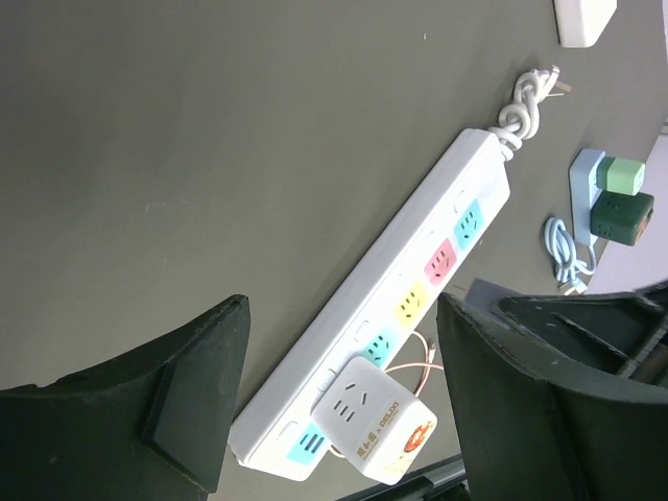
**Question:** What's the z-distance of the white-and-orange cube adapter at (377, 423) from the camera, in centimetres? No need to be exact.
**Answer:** 24 cm

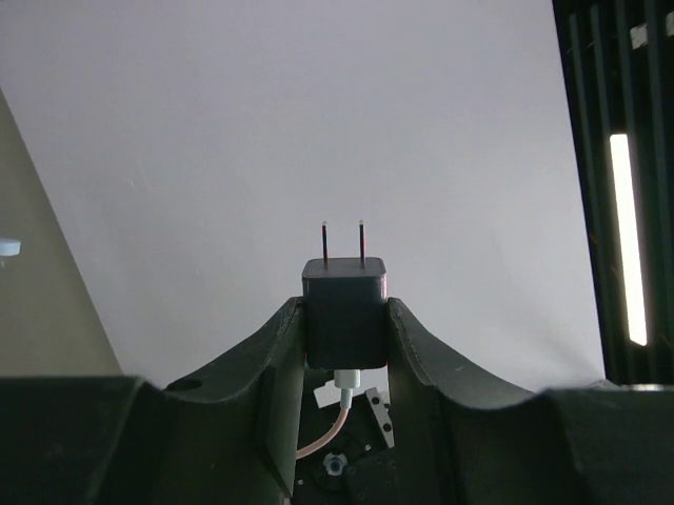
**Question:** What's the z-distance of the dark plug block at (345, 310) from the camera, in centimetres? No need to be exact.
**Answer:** 13 cm

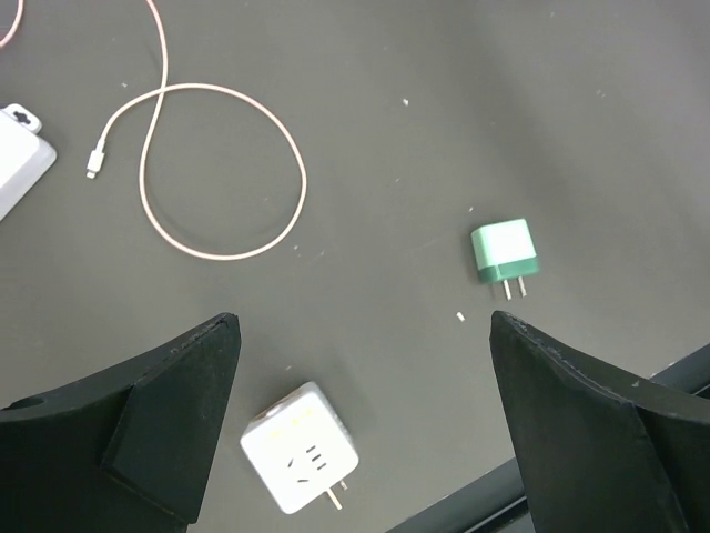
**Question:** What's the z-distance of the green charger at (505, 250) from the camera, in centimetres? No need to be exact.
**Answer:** 34 cm

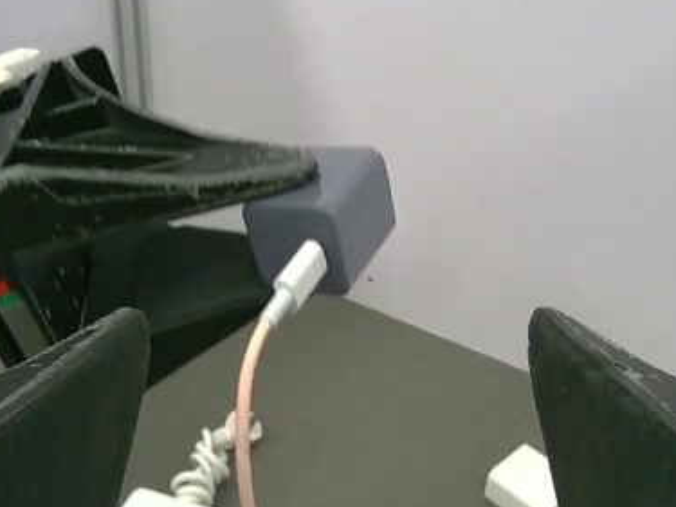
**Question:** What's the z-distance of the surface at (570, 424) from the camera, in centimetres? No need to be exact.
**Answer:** 12 cm

